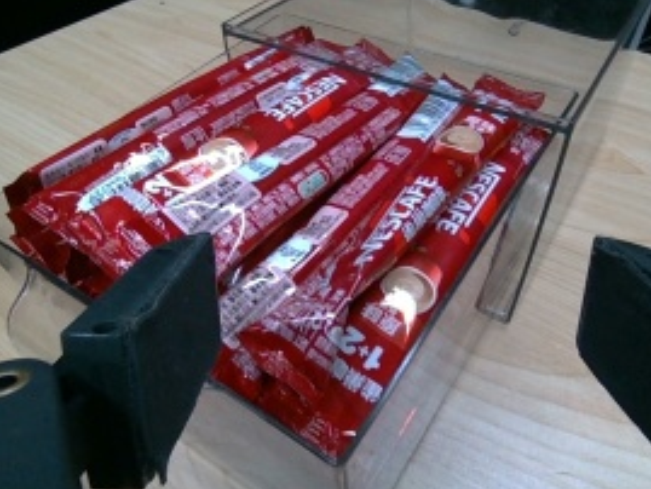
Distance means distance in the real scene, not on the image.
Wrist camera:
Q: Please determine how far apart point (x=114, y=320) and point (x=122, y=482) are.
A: 0.8 in
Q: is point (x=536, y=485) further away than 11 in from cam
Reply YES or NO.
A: NO
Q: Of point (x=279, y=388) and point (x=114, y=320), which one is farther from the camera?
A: Point (x=279, y=388)
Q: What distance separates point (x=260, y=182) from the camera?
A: 6.1 in
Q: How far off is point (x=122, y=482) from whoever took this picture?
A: 2.7 in
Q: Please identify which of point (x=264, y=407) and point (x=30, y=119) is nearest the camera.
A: Point (x=264, y=407)
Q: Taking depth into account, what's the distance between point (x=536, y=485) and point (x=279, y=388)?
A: 4.9 in
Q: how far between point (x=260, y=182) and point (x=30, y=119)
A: 12.5 in
